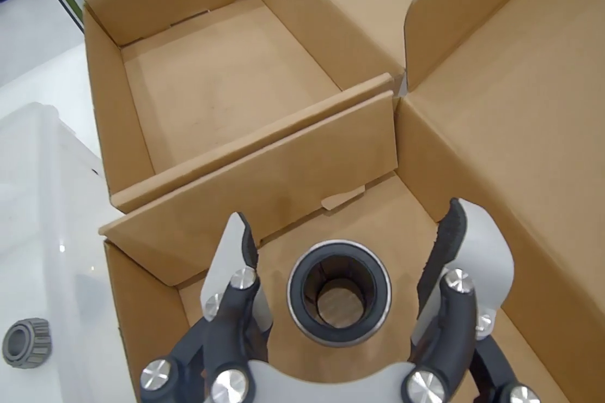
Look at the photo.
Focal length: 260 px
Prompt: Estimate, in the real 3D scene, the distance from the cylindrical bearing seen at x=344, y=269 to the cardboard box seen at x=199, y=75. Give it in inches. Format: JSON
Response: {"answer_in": 11.1}

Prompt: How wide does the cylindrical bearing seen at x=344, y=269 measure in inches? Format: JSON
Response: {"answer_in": 1.9}

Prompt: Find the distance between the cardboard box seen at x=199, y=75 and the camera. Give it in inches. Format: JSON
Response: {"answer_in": 11.4}

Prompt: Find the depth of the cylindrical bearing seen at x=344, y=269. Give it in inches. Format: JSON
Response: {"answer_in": 5.9}

